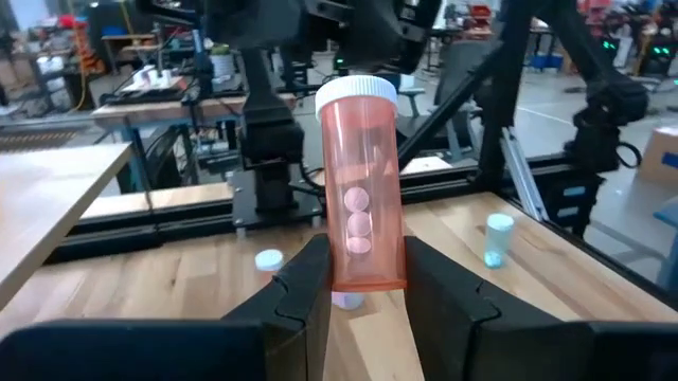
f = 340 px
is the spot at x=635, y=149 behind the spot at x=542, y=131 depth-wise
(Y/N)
N
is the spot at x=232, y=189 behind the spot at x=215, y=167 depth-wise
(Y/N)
N
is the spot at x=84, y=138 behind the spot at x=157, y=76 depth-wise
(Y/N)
Y
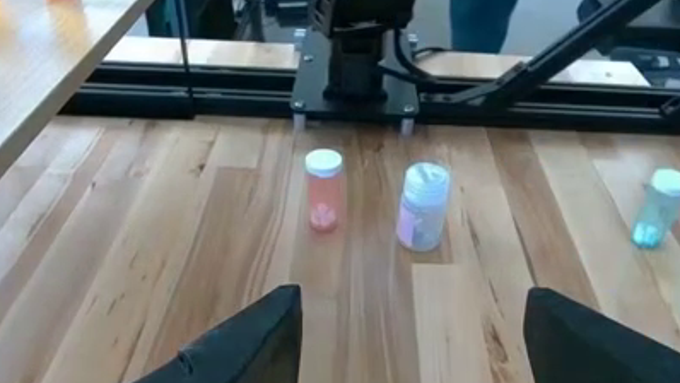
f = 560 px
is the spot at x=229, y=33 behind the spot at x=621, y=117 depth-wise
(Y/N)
Y
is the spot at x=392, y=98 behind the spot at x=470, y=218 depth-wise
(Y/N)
Y
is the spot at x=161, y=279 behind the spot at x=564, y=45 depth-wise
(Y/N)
N
